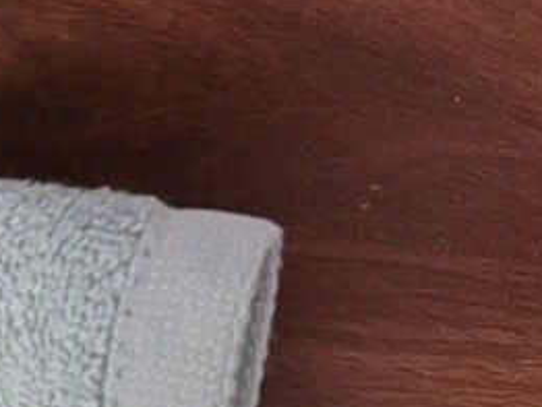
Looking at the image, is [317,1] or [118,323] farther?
[317,1]

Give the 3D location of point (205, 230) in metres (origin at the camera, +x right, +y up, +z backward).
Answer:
(-0.009, -0.004, -0.098)

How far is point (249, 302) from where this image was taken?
0.092 meters

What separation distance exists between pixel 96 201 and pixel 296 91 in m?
0.042

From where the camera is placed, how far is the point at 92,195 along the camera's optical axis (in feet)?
0.342

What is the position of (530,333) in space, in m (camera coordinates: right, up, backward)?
(0.056, -0.026, -0.141)

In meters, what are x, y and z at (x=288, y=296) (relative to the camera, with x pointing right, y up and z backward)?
(0.003, -0.017, -0.129)

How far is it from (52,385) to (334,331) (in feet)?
0.185

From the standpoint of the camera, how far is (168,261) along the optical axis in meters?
0.095

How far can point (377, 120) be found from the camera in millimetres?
128

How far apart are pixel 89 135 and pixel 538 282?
0.094 meters

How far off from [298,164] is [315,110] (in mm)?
10

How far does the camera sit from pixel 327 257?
0.425 ft

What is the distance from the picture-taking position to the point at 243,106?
0.123 m

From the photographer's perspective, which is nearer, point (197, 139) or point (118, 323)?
point (118, 323)

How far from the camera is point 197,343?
0.090 m

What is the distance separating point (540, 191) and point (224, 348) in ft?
0.262

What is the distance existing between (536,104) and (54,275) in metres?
0.097

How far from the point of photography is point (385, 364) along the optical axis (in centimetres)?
13.5

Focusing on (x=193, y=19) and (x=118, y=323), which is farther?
(x=193, y=19)

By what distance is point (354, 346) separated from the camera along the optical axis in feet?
0.438
